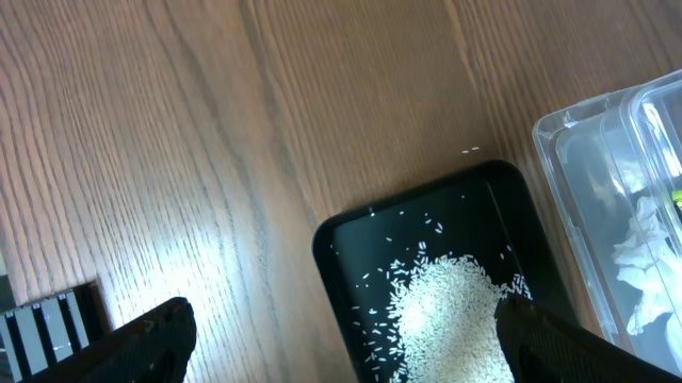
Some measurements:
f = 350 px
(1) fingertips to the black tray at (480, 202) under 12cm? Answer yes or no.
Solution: No.
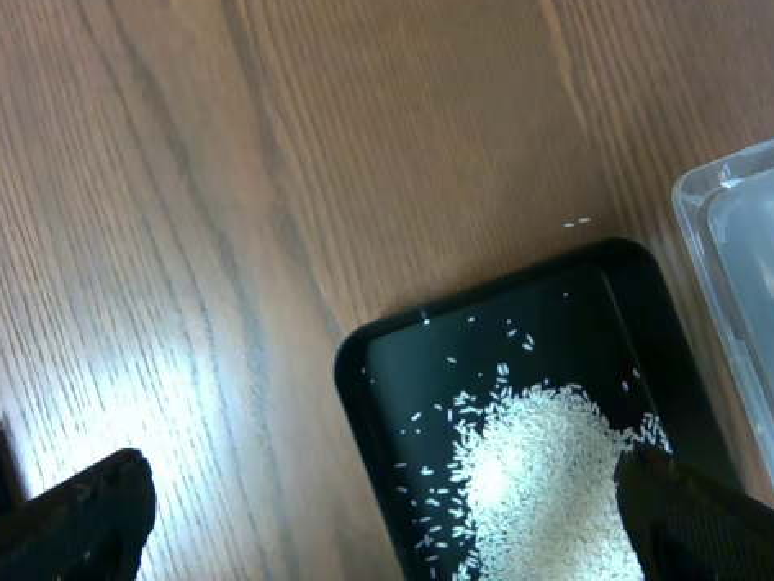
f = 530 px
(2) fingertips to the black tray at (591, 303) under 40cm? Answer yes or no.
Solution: Yes.
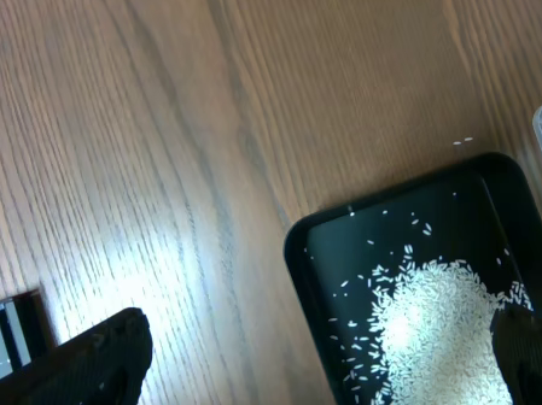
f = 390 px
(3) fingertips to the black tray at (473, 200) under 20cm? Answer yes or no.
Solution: No.
